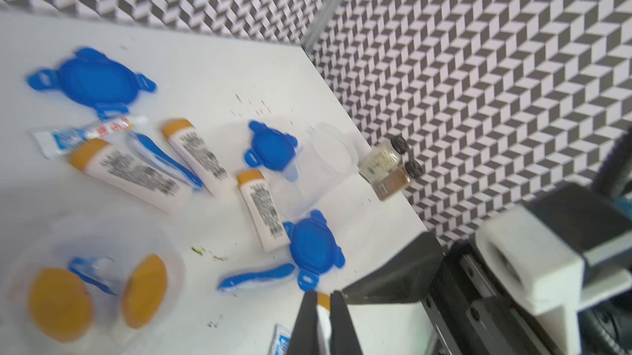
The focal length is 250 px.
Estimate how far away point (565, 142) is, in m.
0.484
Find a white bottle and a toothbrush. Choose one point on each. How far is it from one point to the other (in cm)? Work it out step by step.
White bottle: pixel (180, 133), depth ≈ 35.6 cm
Toothbrush: pixel (142, 145), depth ≈ 32.8 cm
Difference across the image ≈ 3.8 cm
Depth difference = 35.6 − 32.8 = 2.8 cm
Straight-line distance = √(difference across the image² + depth difference²) = √(3.8² + 2.8²) = 4.7 cm
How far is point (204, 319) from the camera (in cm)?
27.9
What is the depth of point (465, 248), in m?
0.177
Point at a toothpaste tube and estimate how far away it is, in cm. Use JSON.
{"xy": [57, 141], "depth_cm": 28.2}
